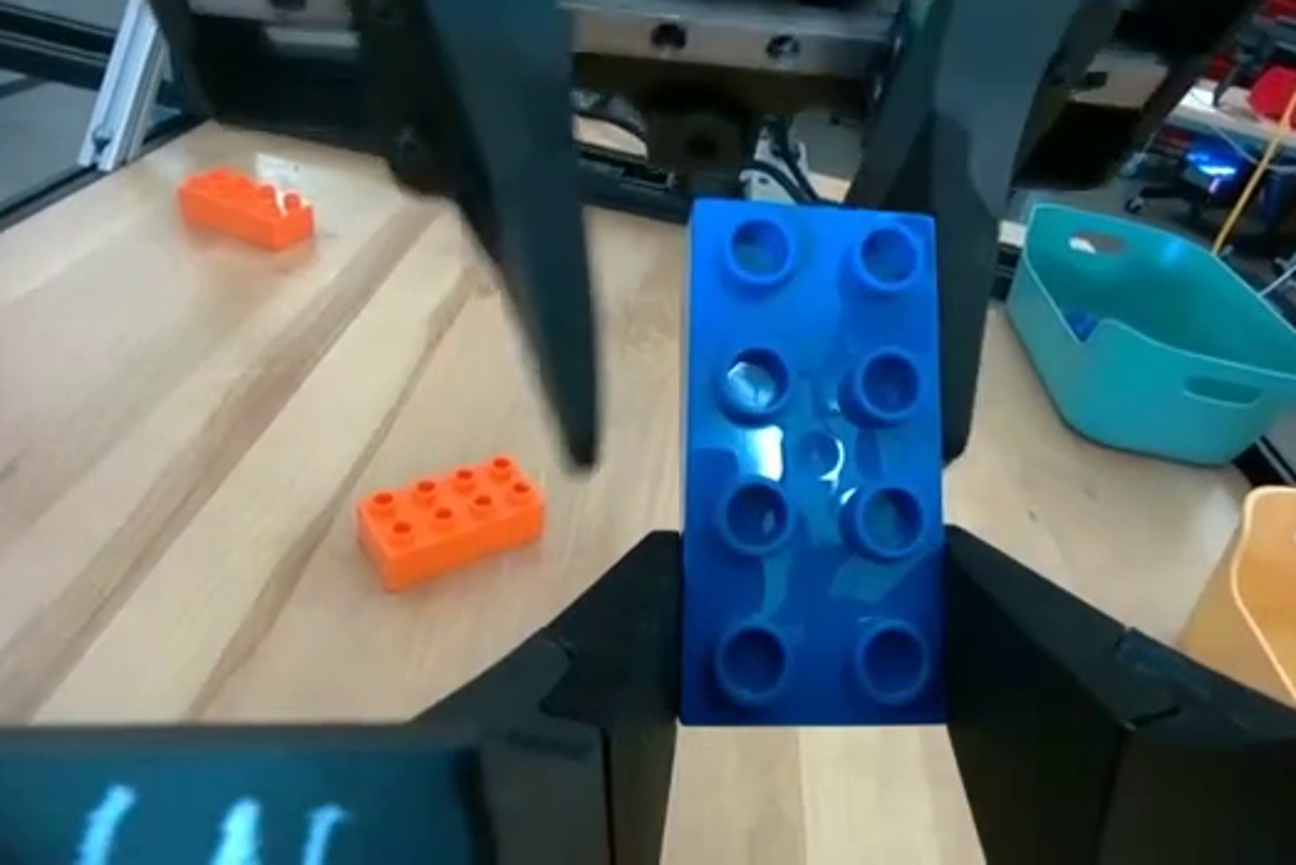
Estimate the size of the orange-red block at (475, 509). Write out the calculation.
True span ≈ 6.5 cm
Endpoints: (366, 549), (536, 487)
Apparent span = √((536 − 366)² + (549 − 487)²) = 181 px
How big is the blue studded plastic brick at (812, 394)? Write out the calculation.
True span ≈ 6.5 cm
Endpoints: (812, 209), (812, 722)
Apparent span = 722 − 209 = 513 px
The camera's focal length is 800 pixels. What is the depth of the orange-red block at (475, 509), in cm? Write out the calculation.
Distance from the camera = focal length × true span / apparent span = 800 × 6.5 / 181 = 28.7 cm
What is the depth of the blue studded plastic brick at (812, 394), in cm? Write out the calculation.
Distance from the camera = focal length × true span / apparent span = 800 × 6.5 / 513 = 10.1 cm
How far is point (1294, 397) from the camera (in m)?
0.437
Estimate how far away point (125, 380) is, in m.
0.341
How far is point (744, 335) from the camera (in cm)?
10.2
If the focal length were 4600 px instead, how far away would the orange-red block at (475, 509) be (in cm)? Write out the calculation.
Distance from the camera = focal length × true span / apparent span = 4600 × 6.5 / 181 = 165.2 cm
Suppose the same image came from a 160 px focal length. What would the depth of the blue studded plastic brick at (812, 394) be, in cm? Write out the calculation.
Distance from the camera = focal length × true span / apparent span = 160 × 6.5 / 513 = 2.0 cm
